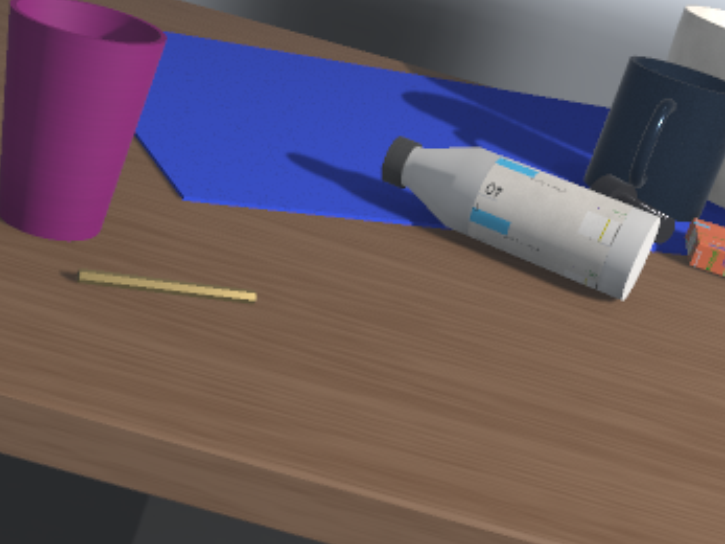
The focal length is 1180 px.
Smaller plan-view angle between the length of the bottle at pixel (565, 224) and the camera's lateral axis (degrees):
25
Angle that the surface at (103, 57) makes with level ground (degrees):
84
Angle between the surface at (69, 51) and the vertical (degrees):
6
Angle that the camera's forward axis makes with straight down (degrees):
69
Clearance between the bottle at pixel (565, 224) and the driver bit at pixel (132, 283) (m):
0.19
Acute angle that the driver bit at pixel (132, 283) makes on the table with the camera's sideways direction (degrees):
20
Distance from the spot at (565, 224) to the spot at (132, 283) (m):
0.27
